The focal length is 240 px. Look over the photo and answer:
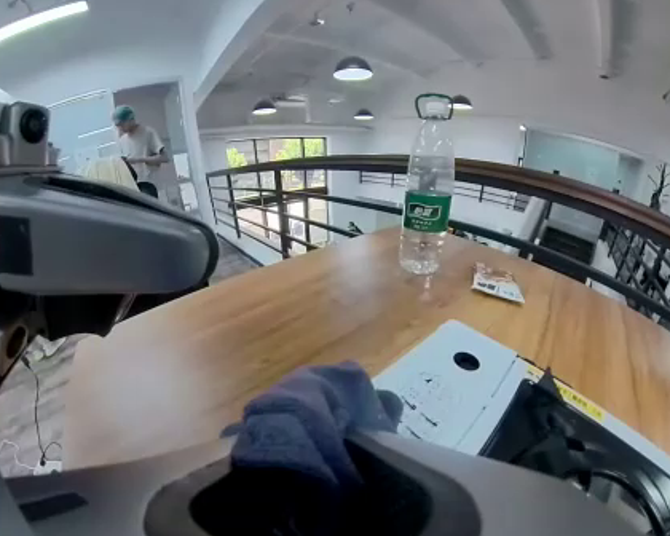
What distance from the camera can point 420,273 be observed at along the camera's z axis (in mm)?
495

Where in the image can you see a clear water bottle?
(426, 217)

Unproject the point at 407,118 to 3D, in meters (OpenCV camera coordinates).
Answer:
(1.699, -3.526, 5.268)

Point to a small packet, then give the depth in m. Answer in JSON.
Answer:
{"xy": [500, 284], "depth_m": 0.409}

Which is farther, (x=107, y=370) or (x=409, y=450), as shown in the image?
(x=107, y=370)

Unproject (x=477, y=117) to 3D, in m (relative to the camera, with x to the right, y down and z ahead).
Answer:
(3.005, -3.275, 4.462)

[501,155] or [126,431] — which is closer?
[126,431]

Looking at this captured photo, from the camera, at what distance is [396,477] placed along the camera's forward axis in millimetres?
61

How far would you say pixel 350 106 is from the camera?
5.48m

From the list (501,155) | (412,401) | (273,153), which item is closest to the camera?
(412,401)

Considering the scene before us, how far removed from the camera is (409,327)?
0.34 meters

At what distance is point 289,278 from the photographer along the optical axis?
48.6 centimetres

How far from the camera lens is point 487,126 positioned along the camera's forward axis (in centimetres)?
442.6

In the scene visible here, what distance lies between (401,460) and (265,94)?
19.839ft

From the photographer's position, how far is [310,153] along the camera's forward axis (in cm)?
586.4

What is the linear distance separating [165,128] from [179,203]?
133.4 centimetres

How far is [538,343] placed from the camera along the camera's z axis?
0.29 m

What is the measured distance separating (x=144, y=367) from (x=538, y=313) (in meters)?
0.65

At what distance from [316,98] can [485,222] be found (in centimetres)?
450.0
